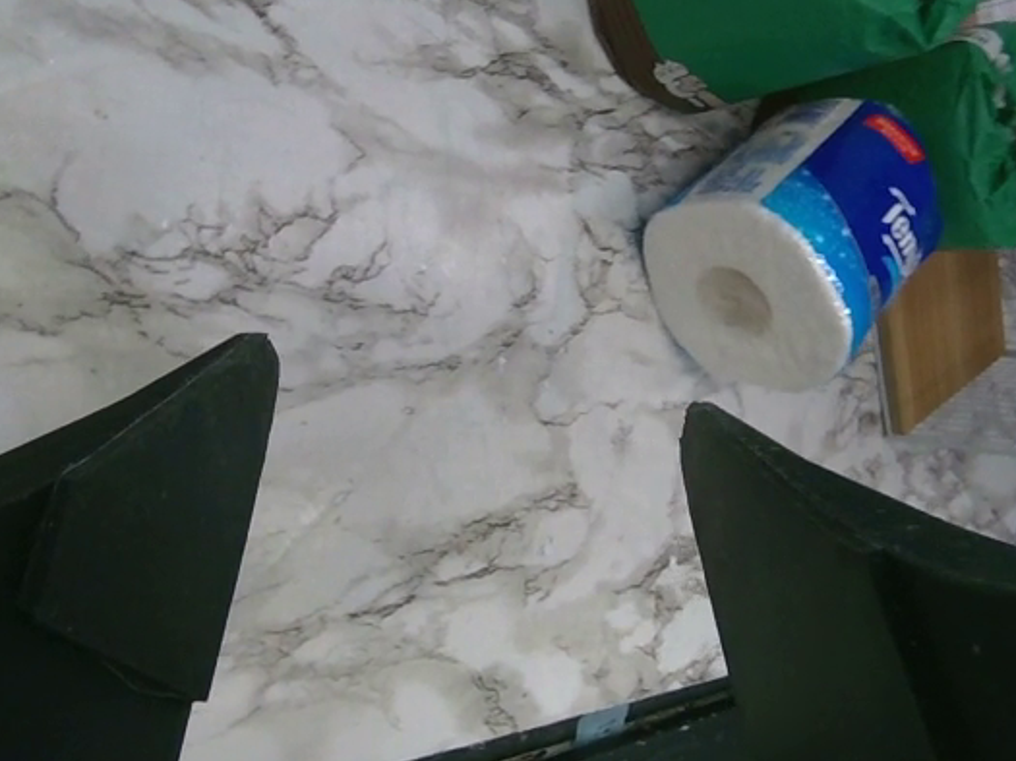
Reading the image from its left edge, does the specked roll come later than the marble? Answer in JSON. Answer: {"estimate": "yes"}
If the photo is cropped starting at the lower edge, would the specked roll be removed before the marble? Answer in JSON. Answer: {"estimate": "yes"}
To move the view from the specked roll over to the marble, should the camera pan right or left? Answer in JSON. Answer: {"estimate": "left"}
